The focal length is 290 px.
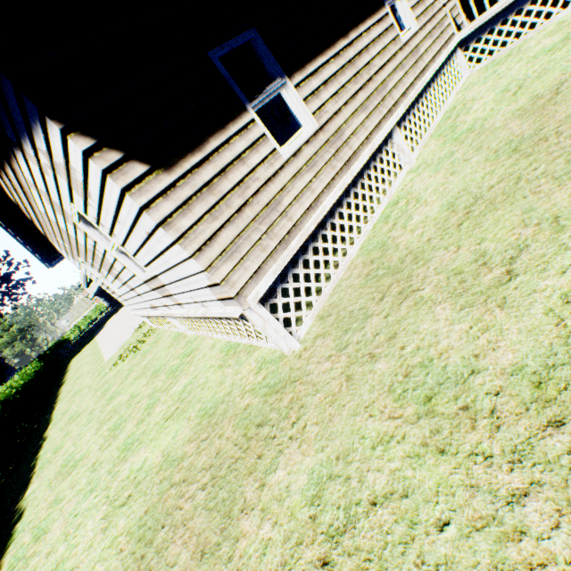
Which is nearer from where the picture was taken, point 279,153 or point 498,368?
point 498,368

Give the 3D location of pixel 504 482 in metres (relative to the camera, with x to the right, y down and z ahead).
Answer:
(1.30, 1.16, 1.69)

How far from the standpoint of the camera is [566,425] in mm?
1688

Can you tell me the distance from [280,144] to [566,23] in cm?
1018

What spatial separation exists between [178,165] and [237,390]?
3.20 m

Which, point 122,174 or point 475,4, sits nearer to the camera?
point 122,174

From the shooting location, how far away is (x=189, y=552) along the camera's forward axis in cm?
279

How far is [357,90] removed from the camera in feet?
17.5

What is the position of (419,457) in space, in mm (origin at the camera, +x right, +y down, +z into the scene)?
(976, 1248, 2074)

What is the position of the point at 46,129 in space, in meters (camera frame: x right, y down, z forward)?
(-2.40, -1.57, 2.88)

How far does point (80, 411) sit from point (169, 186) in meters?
10.7

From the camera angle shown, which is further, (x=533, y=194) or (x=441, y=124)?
(x=441, y=124)

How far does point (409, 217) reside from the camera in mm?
4719

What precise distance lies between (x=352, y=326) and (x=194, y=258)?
212 cm

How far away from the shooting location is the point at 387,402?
255 cm

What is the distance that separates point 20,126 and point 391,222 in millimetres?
5199

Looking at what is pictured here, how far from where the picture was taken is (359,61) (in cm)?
546

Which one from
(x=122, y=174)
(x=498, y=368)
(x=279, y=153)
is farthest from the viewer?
(x=279, y=153)

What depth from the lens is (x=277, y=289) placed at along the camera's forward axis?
13.3ft

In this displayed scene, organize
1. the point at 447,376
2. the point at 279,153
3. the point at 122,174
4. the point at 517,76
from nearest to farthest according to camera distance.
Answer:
the point at 447,376 < the point at 122,174 < the point at 279,153 < the point at 517,76

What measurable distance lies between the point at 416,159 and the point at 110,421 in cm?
971

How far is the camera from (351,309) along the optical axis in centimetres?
392

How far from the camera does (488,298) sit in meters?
2.65
